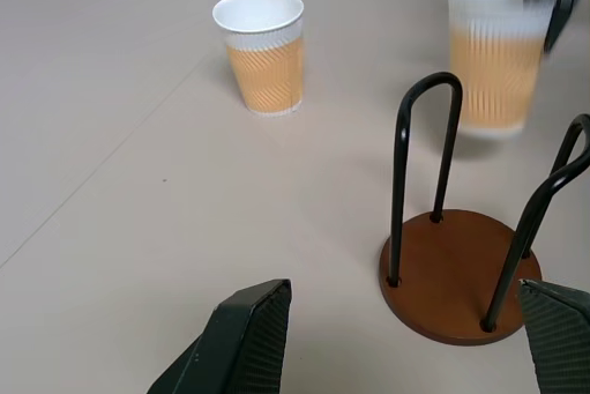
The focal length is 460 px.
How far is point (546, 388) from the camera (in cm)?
9.1
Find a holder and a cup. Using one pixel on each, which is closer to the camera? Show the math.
Holder: pixel (452, 304), depth ≈ 28.0 cm
Cup: pixel (259, 61), depth ≈ 36.2 cm
Compare the depths: 28.0 < 36.2
Closer to the camera: holder
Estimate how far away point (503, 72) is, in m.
0.295
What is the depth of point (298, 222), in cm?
33.7
